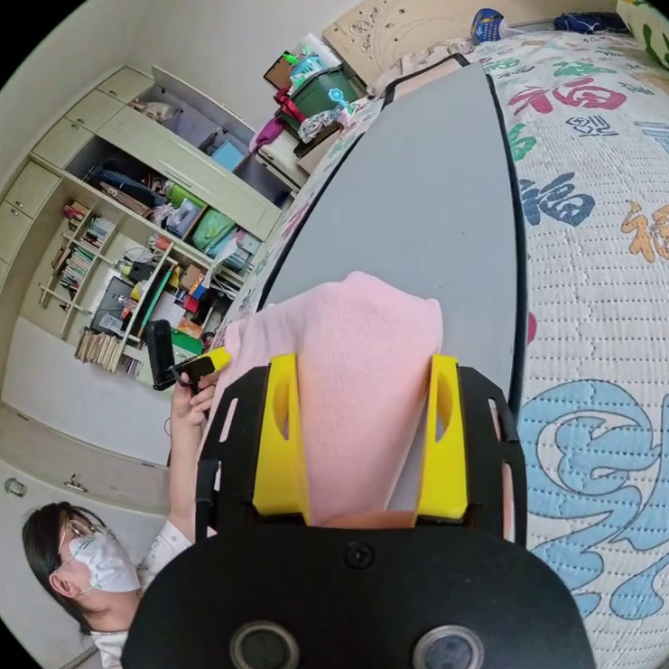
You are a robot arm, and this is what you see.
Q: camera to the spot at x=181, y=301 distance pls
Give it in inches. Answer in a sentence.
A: The spot at x=181, y=301 lies at roughly 106.2 inches from the camera.
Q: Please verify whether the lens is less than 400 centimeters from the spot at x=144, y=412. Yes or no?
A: yes
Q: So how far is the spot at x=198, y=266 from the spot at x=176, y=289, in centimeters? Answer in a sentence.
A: The segment joining the spot at x=198, y=266 and the spot at x=176, y=289 has a length of 43.6 centimeters.
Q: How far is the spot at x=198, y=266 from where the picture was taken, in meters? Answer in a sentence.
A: Seen from the camera, the spot at x=198, y=266 lies at a depth of 2.564 meters.
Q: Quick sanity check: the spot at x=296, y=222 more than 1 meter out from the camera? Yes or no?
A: no
